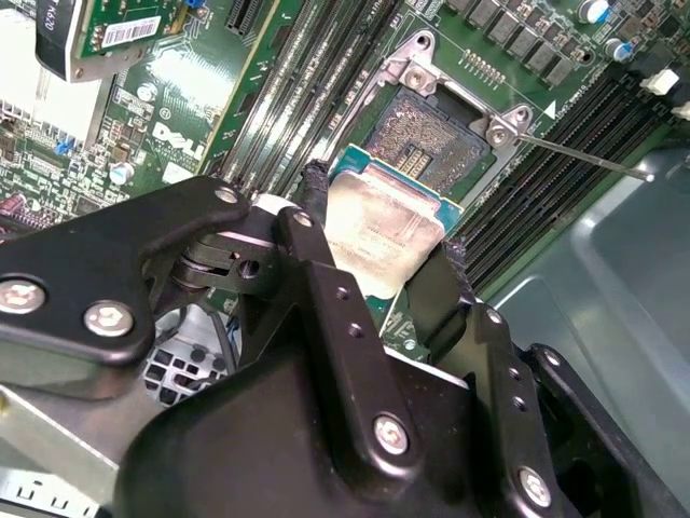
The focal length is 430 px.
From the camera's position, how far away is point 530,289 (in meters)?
0.231

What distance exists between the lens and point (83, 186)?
22.1 cm

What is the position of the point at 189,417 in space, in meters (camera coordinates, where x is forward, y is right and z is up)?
(0.057, -0.021, -0.021)

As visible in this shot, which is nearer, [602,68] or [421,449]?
[421,449]

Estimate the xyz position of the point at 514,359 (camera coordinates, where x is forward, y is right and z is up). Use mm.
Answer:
(100, 40, -24)

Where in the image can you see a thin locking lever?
(588, 157)

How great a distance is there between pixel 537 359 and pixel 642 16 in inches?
5.93

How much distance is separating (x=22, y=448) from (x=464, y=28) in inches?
7.46

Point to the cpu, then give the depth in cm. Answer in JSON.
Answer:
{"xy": [380, 236], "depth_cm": 14.6}

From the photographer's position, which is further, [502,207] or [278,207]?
[502,207]

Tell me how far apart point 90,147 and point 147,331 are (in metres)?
0.186

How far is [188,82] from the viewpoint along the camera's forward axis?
7.45 inches

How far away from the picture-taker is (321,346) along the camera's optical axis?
7.3 cm

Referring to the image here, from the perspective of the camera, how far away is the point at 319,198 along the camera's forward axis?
0.419 ft

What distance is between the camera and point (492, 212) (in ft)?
0.712

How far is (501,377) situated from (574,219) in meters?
0.165

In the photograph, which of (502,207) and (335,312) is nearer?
(335,312)

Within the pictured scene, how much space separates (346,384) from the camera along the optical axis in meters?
0.065

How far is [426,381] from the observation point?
3.47 inches
